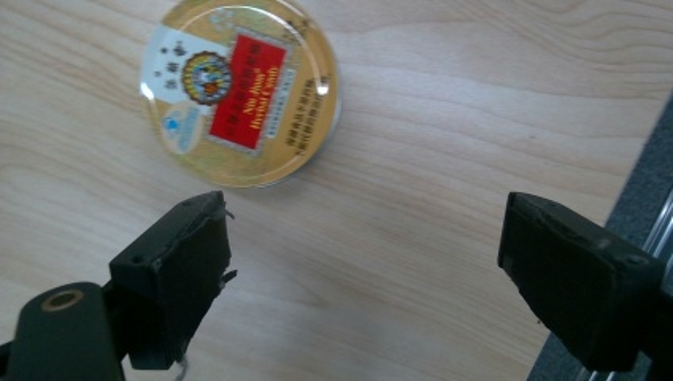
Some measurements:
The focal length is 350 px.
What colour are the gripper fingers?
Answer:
Black.
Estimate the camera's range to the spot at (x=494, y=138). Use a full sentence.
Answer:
By my estimate, the spot at (x=494, y=138) is 5.7 inches from the camera.
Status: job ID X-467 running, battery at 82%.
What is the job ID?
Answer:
X-467
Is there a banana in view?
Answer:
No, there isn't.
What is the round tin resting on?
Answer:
The tin is on a light wood-grain surface.
